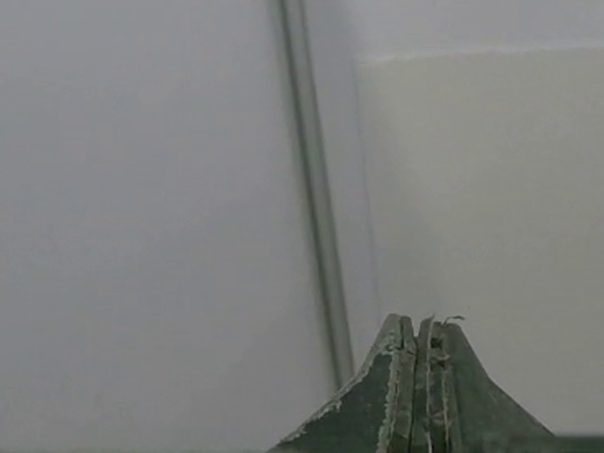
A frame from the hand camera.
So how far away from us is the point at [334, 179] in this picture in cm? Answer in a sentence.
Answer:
The point at [334, 179] sits about 82.4 cm away.
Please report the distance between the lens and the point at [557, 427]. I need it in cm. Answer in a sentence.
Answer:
I'd estimate 82.0 cm.
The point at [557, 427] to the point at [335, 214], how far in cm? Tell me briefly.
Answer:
Around 37.4 cm, point to point.
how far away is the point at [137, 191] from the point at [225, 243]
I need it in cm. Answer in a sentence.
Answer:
I get 13.7 cm.
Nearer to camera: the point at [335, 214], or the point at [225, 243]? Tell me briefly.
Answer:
Should be the point at [225, 243].
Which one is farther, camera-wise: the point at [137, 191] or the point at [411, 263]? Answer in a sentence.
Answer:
The point at [411, 263] lies farther out.
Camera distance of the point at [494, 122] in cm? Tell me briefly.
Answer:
73.8 cm from the camera.
